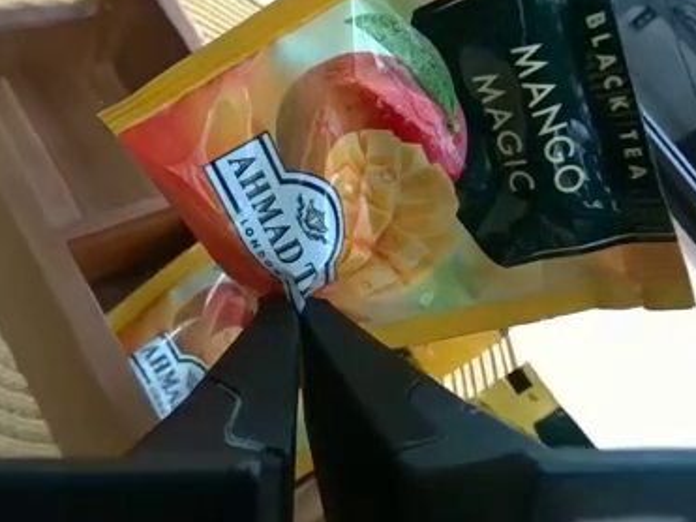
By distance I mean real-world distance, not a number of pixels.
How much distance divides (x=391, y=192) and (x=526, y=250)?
27mm

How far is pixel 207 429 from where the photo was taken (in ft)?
0.203

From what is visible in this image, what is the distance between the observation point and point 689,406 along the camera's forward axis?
12.58 inches

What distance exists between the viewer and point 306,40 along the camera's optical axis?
105 mm

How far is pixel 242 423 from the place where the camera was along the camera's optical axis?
6.4cm

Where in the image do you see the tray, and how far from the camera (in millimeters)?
(12, 175), 128 millimeters

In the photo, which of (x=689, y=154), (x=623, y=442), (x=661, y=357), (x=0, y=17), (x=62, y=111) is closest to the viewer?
(x=0, y=17)

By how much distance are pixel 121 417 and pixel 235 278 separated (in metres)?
0.038

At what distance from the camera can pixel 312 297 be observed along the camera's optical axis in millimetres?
109

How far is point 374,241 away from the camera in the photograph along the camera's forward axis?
0.379ft

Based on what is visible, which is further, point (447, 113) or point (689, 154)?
point (689, 154)

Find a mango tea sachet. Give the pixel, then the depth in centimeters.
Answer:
(404, 139), 11.1 centimeters

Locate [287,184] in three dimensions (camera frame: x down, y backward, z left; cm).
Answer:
(-1.4, -10.9, 1.1)

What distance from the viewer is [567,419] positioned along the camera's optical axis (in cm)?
13.5

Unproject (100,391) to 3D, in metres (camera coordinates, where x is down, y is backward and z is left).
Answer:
(0.027, -0.120, 0.051)

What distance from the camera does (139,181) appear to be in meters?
0.191

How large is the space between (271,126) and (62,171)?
102 millimetres

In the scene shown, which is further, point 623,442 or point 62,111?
point 623,442
